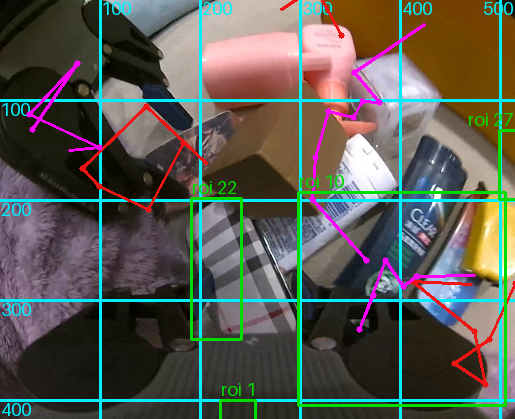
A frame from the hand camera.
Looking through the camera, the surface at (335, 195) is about 4.8 inches away.
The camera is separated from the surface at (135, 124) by 7.8 inches.
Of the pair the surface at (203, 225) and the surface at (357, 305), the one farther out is the surface at (203, 225).
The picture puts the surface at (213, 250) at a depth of 5.3 inches.
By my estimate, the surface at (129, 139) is 7.6 inches from the camera.
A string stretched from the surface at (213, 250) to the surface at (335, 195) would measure 2.9 inches.
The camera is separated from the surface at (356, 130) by 4.9 inches.
